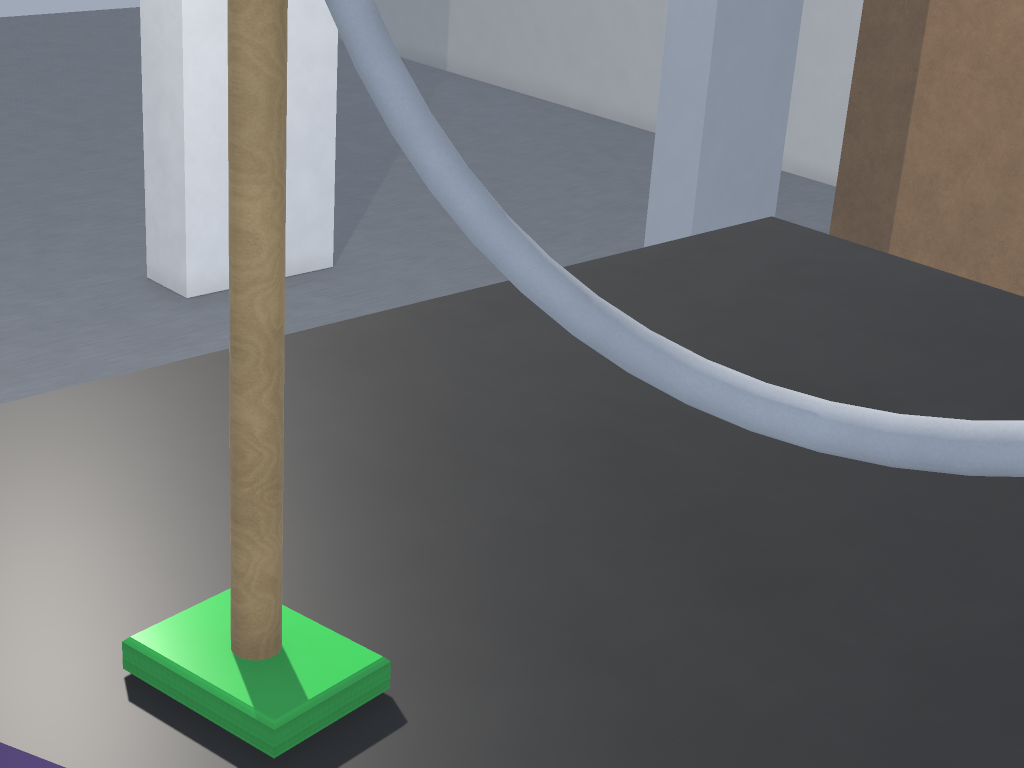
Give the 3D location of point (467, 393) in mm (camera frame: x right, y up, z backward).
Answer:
(-23, -5, -802)

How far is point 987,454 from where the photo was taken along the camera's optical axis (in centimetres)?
34.9

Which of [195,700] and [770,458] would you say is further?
[770,458]

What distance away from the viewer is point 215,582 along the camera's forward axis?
613 millimetres

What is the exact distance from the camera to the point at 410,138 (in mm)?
430

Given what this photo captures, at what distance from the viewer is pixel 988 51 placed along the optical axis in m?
2.734

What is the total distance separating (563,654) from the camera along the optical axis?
0.582 m

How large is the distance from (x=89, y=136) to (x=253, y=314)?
350.9 centimetres

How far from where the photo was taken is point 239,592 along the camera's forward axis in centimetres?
52.9

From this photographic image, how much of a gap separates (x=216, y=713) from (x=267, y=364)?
120mm

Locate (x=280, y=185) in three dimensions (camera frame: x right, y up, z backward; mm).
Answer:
(-70, 60, -478)

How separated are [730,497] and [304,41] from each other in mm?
2251

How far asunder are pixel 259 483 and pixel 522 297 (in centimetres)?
44.6

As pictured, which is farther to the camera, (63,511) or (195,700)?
(63,511)

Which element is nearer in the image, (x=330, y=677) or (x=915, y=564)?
(x=330, y=677)

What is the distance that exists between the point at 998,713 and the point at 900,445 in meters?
0.243

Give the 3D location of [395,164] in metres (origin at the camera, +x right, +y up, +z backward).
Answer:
(-0.278, 0.524, -3.763)

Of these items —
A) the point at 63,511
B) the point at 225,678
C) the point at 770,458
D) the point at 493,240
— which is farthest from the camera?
the point at 770,458

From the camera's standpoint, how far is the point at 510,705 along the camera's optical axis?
549mm

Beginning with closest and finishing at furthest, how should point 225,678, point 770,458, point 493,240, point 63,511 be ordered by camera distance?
point 493,240 → point 225,678 → point 63,511 → point 770,458

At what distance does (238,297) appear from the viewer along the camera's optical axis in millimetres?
489

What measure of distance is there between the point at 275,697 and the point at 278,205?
16.2cm

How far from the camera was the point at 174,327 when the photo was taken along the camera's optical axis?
105.95 inches
